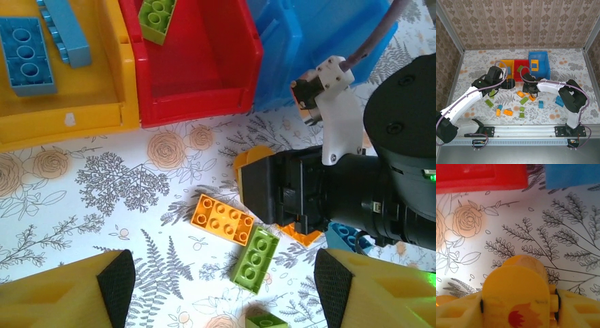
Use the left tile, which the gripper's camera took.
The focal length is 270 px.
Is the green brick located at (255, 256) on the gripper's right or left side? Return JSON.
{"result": "right"}
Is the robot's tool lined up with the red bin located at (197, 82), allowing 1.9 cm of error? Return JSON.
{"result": false}
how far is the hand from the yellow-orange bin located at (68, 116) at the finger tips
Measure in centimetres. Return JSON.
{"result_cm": 18.5}
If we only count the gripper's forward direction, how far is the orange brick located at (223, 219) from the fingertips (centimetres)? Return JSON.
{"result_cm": 14.8}
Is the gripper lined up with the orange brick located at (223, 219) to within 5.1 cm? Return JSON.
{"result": false}
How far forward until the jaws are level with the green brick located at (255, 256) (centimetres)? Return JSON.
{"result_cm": 14.5}
